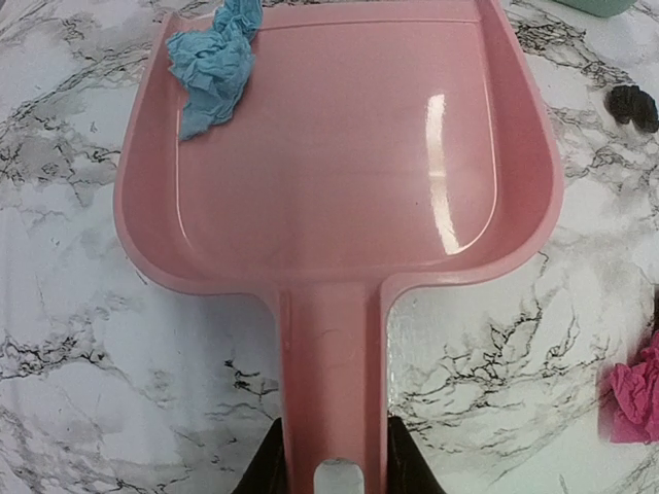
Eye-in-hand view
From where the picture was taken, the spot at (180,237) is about 4.6 inches away.
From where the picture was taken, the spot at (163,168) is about 4.5 inches away.
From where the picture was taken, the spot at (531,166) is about 3.7 inches away.
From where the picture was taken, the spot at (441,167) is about 4.5 inches away.
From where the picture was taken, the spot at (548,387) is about 5.6 inches away.
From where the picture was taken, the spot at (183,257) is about 4.4 inches away.
